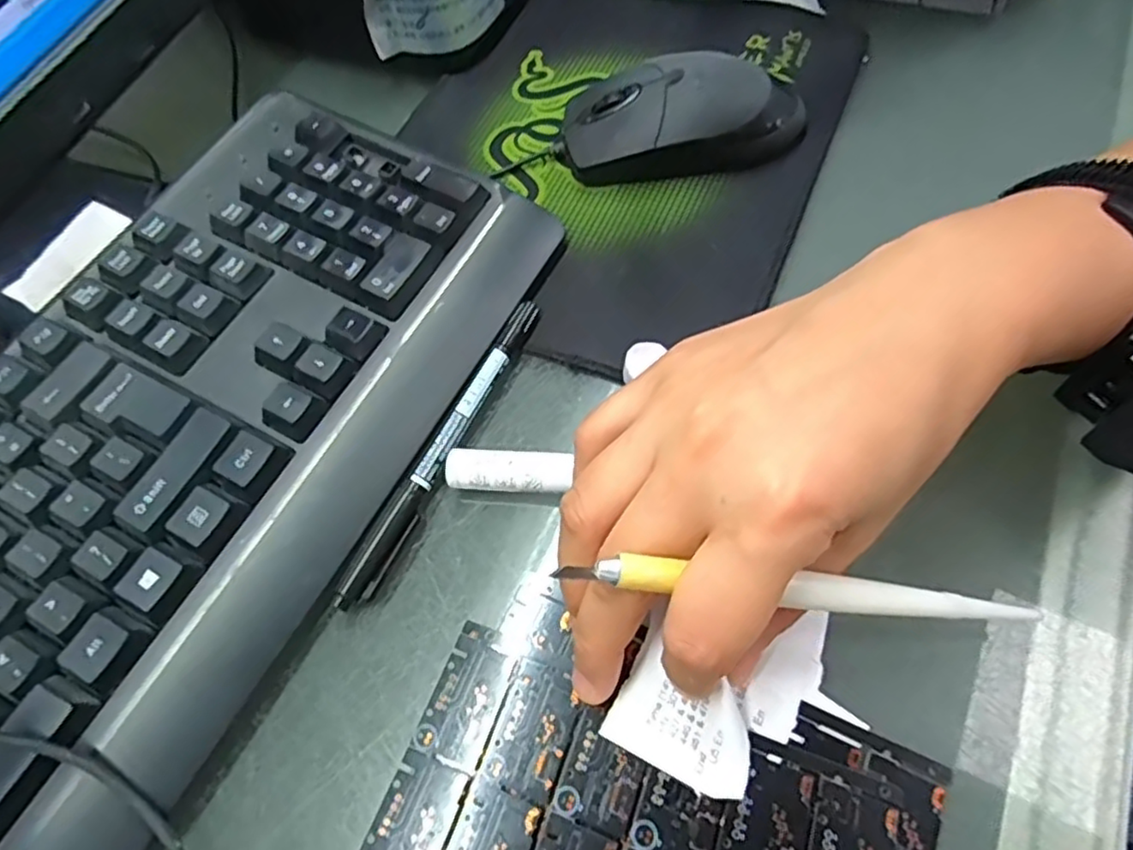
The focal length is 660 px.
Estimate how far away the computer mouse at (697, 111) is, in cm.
31.2
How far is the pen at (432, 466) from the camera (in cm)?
25.9
